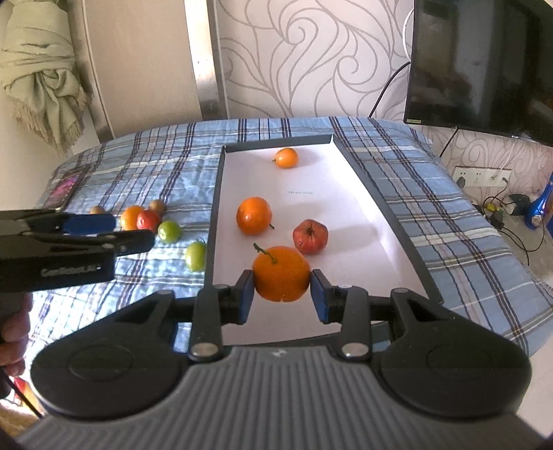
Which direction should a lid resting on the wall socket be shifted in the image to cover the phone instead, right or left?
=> Left
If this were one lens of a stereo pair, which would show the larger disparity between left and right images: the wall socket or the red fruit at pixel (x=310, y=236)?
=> The red fruit
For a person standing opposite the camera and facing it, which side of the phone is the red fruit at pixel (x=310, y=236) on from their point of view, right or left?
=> Left
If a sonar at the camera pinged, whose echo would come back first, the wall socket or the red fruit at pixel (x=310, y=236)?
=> The red fruit
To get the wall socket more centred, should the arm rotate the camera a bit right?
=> Yes
